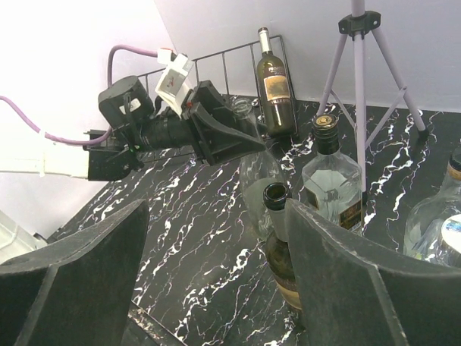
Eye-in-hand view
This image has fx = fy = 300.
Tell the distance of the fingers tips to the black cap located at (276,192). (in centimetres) 16.2 cm
